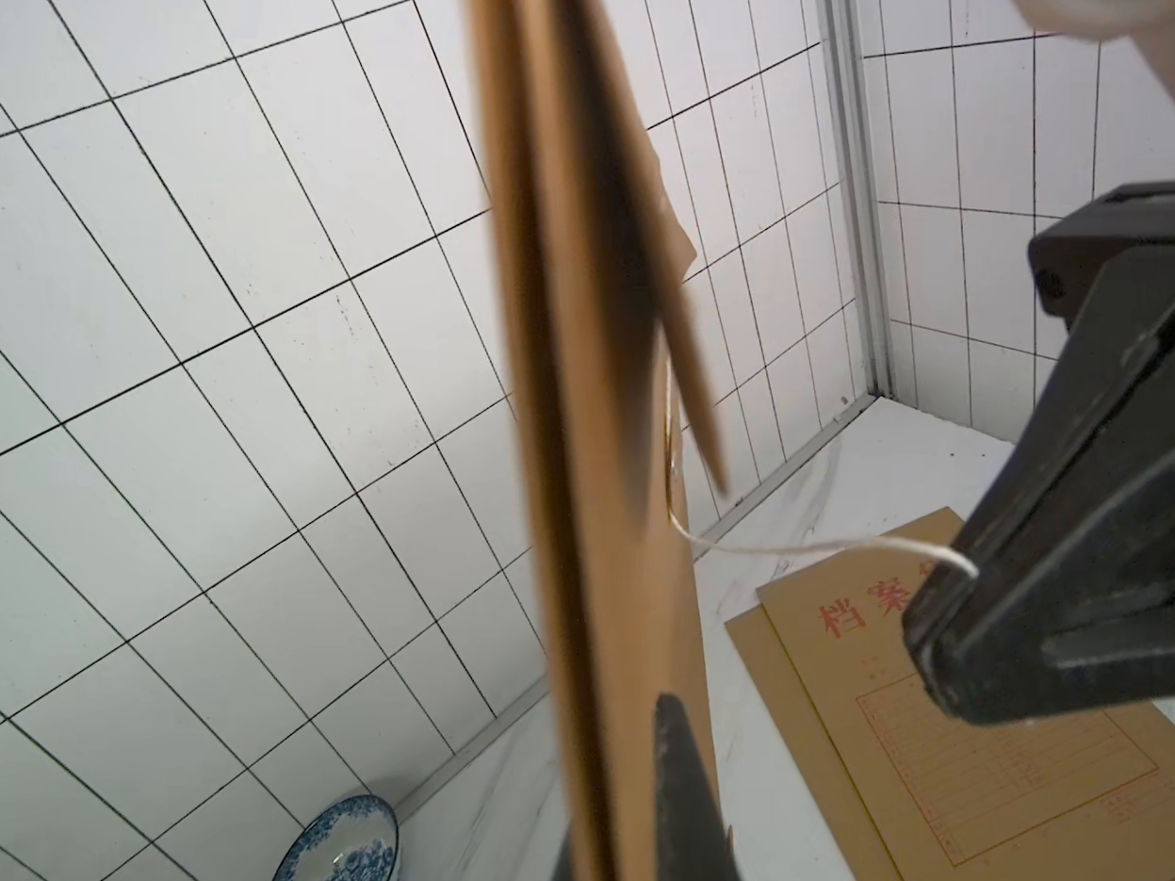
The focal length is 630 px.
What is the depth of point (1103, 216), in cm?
13.3
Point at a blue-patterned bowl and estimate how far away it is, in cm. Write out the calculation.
Position in the image: (339, 867)
Edge pixels: (283, 861), (399, 861)
Size in pixels = 399 - 283 = 116 px
Real size ~ 10.2 cm
Depth = focal length * real size / size in pixels = 630 * 10.2 / 116 = 55.4 cm
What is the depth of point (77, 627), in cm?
46.1
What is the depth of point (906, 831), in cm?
47.9
